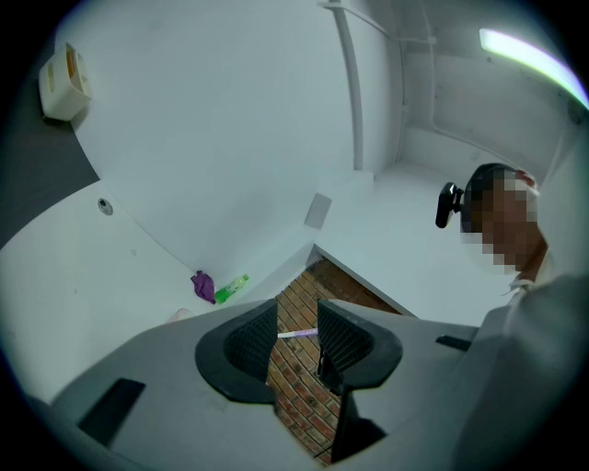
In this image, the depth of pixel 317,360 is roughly 22 in.
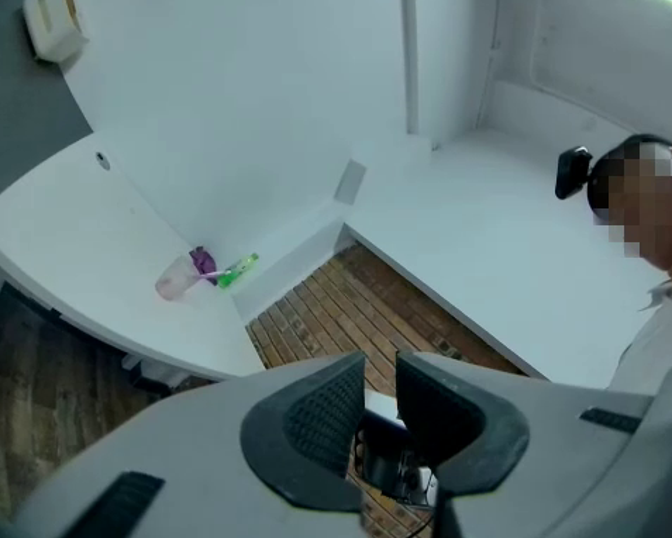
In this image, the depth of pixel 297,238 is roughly 41 in.
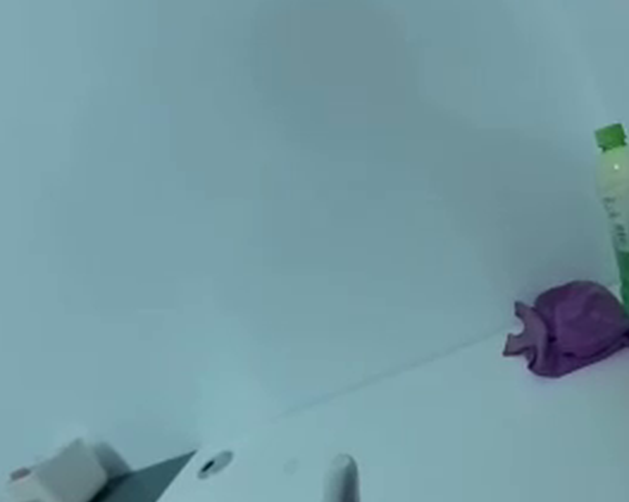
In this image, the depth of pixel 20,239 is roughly 24 in.
